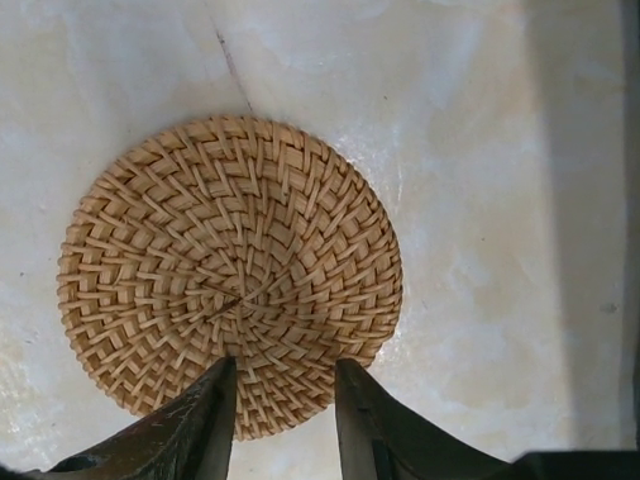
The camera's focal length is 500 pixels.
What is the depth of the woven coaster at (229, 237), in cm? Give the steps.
Actual size ≈ 9.7 cm
Opposite edges: (110, 394), (344, 160)
Size in pixels = √((344 − 110)² + (394 − 160)²) = 331 px
Depth = focal length × actual size / size in pixels = 500 × 9.7 / 331 = 14.7 cm
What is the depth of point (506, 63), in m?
0.138
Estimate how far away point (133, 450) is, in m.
0.080
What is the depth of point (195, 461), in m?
0.086
